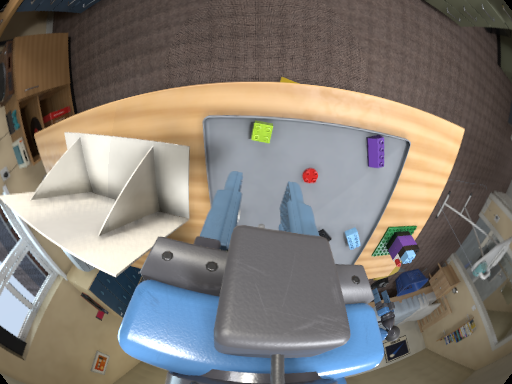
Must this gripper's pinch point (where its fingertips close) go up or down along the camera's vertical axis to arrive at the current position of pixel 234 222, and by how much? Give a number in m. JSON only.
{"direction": "down", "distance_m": 0.018}

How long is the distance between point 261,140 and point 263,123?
2.9 centimetres

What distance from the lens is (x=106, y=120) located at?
1.023ft

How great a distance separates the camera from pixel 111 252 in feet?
0.62

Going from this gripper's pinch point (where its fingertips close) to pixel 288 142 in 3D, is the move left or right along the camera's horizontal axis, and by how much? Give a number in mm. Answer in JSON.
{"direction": "right", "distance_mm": 54}

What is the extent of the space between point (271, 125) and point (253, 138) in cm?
3.8

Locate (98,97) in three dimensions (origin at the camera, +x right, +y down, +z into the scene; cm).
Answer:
(-126.1, -75.7, 100.5)

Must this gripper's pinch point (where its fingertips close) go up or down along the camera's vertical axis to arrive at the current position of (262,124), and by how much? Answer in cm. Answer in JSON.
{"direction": "up", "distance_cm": 11.0}

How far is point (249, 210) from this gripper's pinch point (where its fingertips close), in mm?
269

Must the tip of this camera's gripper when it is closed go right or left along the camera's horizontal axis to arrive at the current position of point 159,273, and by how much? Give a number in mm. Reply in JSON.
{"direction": "left", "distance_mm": 40}

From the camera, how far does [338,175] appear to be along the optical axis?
1.187 feet

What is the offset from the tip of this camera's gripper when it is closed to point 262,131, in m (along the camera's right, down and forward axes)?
(0.005, -0.100, 0.145)

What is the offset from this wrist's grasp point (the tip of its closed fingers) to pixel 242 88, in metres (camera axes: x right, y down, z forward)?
(-0.028, -0.173, 0.127)

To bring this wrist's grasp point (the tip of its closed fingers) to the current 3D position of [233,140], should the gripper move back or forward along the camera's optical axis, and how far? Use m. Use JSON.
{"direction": "forward", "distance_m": 0.176}

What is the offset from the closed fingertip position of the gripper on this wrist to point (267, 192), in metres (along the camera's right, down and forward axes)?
(0.019, 0.002, 0.235)

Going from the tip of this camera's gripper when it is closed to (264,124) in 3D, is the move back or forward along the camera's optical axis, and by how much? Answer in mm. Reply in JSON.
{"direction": "forward", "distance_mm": 139}

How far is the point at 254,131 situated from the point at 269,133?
0.99 inches

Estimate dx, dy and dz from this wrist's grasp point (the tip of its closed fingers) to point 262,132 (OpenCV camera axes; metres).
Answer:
(0.006, -0.098, 0.146)

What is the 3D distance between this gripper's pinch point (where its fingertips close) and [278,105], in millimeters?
206

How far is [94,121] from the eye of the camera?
311mm
